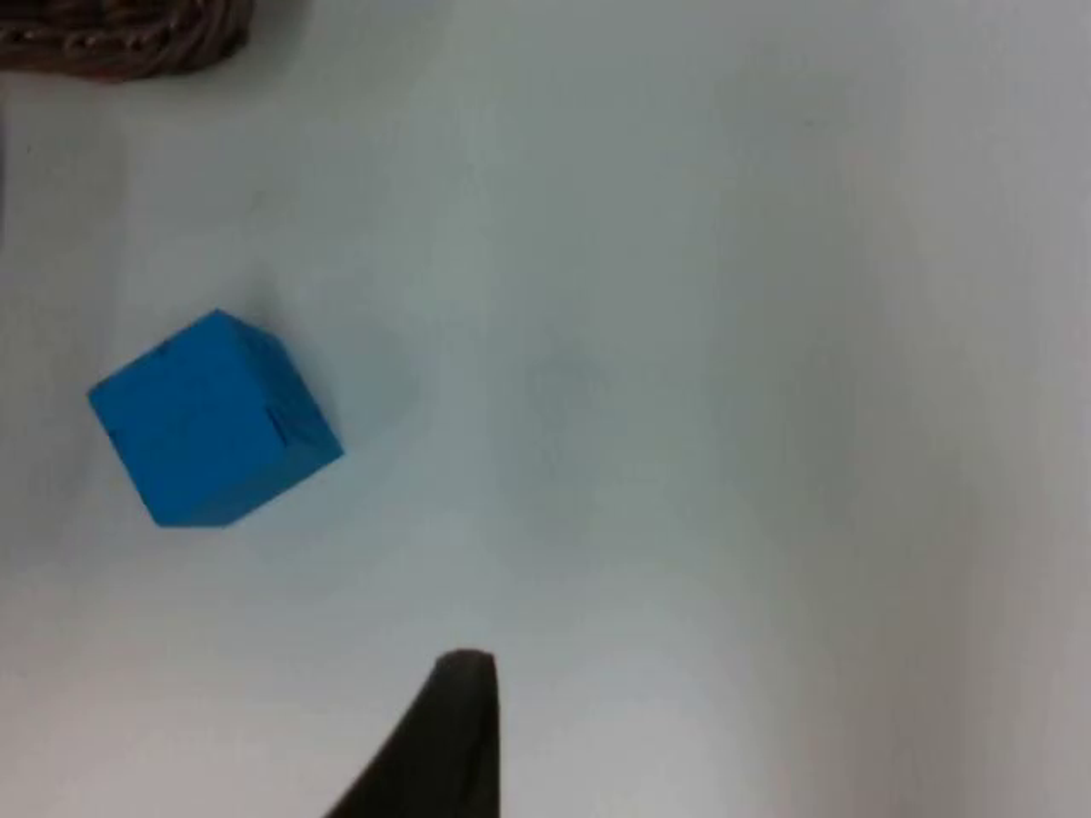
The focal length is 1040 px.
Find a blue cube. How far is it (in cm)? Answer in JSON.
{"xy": [208, 420], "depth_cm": 31.5}
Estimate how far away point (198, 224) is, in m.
0.38
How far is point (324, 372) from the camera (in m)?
0.36
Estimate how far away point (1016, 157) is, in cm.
33.6
